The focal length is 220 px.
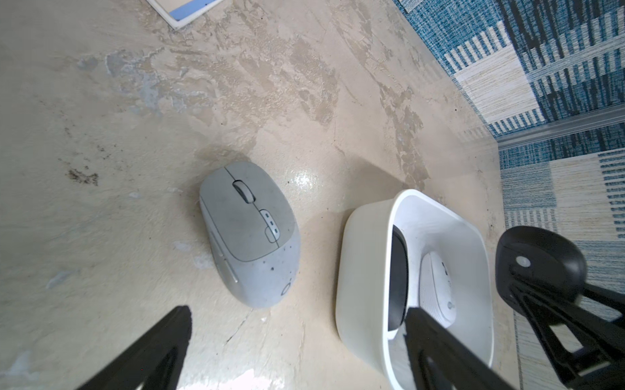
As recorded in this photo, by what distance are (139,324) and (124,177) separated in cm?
8.3

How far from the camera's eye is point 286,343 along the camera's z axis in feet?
0.613

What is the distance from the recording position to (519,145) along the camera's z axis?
0.733 metres

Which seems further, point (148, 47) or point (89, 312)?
point (148, 47)

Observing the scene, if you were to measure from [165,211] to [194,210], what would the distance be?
0.057ft

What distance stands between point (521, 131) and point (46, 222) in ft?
3.280

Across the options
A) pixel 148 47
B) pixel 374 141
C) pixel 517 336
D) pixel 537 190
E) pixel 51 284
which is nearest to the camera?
pixel 51 284

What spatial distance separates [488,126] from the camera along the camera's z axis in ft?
2.343

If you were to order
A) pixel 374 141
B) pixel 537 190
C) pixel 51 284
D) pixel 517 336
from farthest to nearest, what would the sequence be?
1. pixel 537 190
2. pixel 517 336
3. pixel 374 141
4. pixel 51 284

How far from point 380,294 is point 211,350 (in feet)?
0.412

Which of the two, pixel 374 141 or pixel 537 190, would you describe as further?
pixel 537 190

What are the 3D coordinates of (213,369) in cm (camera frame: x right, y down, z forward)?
(-6.7, 11.1, 15.0)

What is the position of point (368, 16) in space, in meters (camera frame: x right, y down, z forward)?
(0.085, -0.253, 0.340)

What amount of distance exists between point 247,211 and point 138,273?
0.072m

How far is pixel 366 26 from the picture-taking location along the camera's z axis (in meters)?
0.332

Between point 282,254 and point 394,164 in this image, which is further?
point 394,164

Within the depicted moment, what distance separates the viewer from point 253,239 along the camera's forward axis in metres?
0.140

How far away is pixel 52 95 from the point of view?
0.376 feet

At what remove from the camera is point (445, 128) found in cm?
47.1

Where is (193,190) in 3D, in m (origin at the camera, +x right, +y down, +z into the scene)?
(-0.085, -0.003, 0.155)

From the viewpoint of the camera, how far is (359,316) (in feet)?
0.617

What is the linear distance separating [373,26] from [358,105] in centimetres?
14.7

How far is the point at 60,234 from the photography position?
0.111 metres
